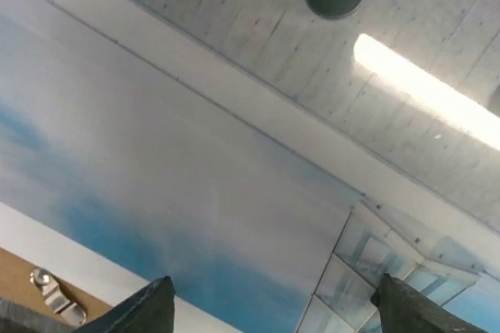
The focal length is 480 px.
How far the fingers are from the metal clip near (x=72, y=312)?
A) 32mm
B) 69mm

B)

